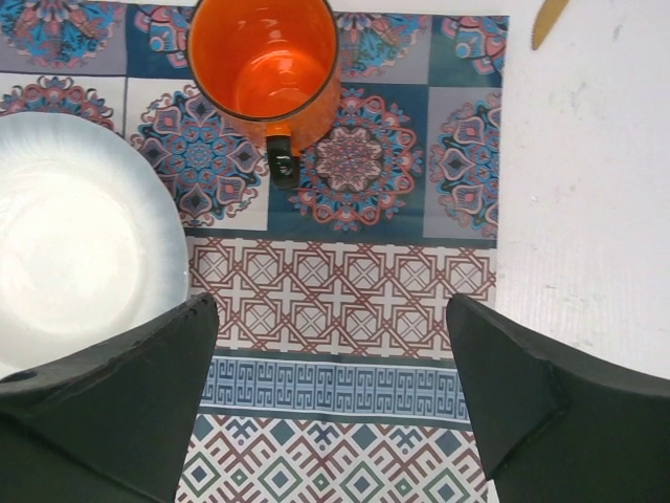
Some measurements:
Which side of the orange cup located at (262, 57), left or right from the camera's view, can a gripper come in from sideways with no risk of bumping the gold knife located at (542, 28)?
Left.
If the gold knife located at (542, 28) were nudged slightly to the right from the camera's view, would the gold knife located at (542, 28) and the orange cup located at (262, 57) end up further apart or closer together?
Further apart.
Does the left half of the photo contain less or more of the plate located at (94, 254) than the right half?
More.
